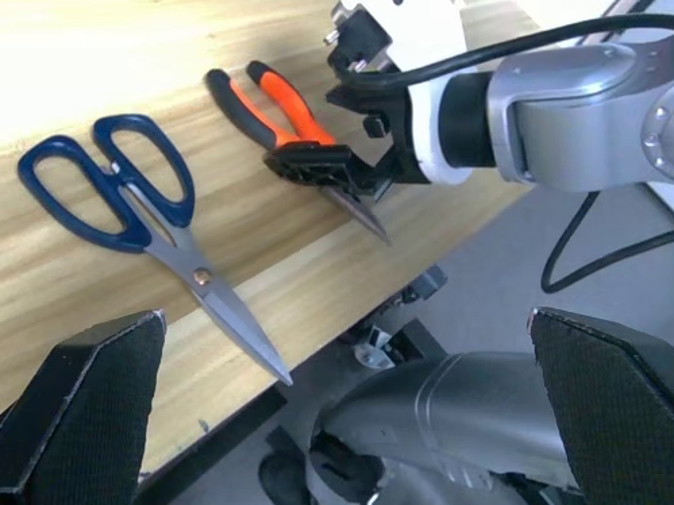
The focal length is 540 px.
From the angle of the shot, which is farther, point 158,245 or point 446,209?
point 446,209

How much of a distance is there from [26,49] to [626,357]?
357mm

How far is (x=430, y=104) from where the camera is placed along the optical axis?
10.89 inches

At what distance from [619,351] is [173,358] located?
0.218 meters

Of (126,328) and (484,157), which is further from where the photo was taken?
(484,157)

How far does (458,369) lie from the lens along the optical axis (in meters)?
0.420

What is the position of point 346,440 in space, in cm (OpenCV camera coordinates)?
(0.9, 19.2, 53.3)

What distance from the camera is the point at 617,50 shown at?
0.784 feet

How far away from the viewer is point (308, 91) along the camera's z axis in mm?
401

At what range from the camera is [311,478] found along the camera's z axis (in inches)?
24.94

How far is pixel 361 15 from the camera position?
27.7 centimetres

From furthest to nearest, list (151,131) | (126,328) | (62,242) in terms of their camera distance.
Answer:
(151,131), (62,242), (126,328)

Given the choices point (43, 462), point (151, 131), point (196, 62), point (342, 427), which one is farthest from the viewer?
point (342, 427)

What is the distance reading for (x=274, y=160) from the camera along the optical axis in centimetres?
33.6

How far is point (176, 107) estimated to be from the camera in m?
0.343

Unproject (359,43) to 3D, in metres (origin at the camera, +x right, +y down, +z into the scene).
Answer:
(0.011, -0.110, 0.287)

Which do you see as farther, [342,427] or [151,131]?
[342,427]

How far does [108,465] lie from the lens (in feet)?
0.238

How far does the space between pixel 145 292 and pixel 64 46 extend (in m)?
0.177

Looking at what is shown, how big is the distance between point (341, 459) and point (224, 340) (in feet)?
1.087

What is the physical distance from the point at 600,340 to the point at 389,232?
27.8 centimetres

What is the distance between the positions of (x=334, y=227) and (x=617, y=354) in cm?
27.1

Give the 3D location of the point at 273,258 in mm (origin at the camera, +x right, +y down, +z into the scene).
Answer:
(-38, 4, 316)
